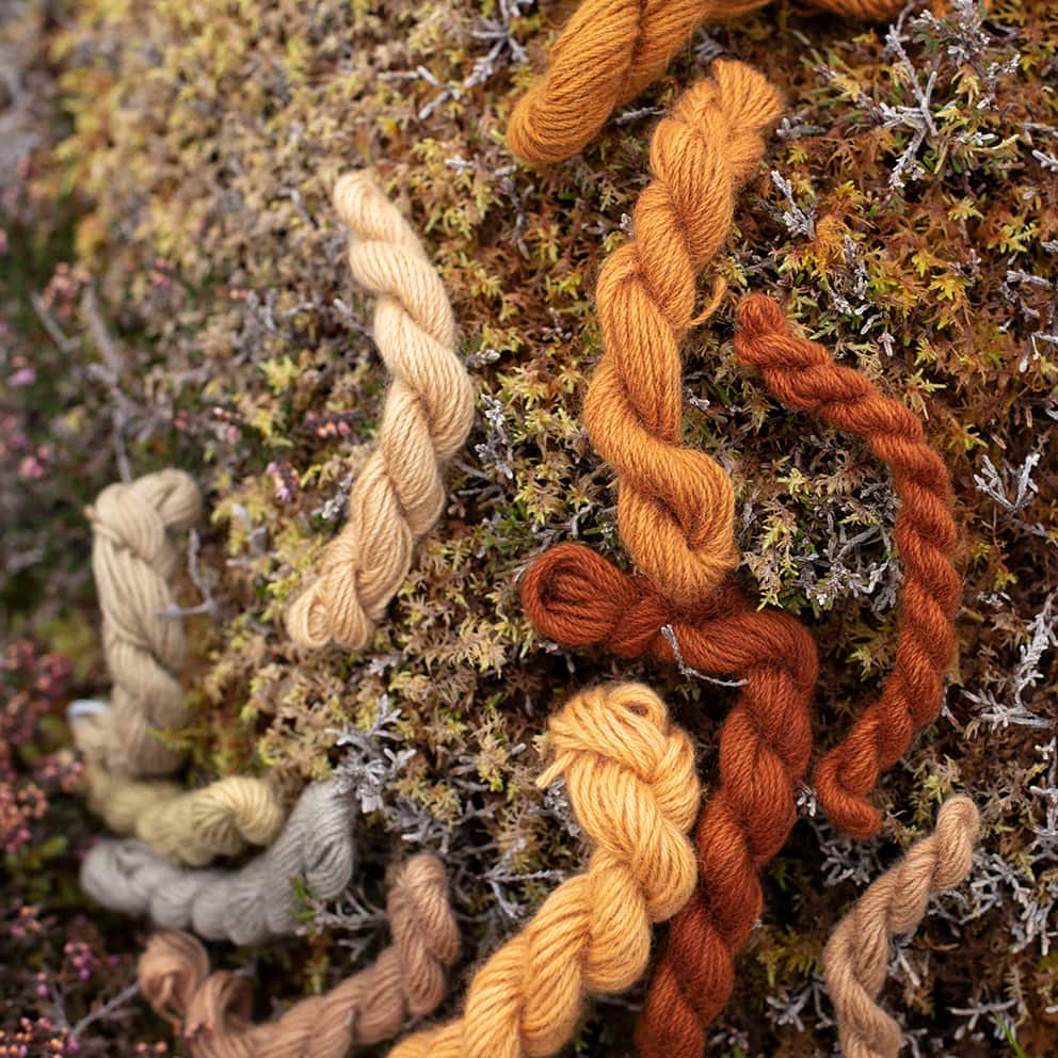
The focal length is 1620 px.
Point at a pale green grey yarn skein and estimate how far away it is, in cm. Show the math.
Location: (239, 888)
Opposite edges: (92, 897), (354, 852)
Size in the image = sqrt((354 - 92)**2 + (897 - 852)**2) = 266 px
Actual size ~ 10.2 cm
Depth = focal length * actual size / size in the image = 1620 * 10.2 / 266 = 62.1 cm
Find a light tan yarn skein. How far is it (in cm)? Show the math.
Location: (402, 430)
Opposite edges: (361, 647), (370, 174)
Size in the image = sqrt((370 - 361)**2 + (647 - 174)**2) = 473 px
Actual size ~ 17.2 cm
Depth = focal length * actual size / size in the image = 1620 * 17.2 / 473 = 58.9 cm
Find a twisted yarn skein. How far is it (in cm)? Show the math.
Location: (914, 546)
Opposite edges: (769, 299), (880, 823)
Size in the image = sqrt((880 - 769)**2 + (823 - 299)**2) = 536 px
Actual size ~ 18.2 cm
Depth = focal length * actual size / size in the image = 1620 * 18.2 / 536 = 55.0 cm
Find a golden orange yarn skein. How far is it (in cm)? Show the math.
Location: (657, 326)
Opposite edges: (657, 587), (717, 62)
Size in the image = sqrt((717 - 657)**2 + (587 - 62)**2) = 528 px
Actual size ~ 18.2 cm
Depth = focal length * actual size / size in the image = 1620 * 18.2 / 528 = 55.8 cm
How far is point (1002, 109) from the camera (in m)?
0.58
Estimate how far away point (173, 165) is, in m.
0.72
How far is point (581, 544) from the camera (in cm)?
58.3
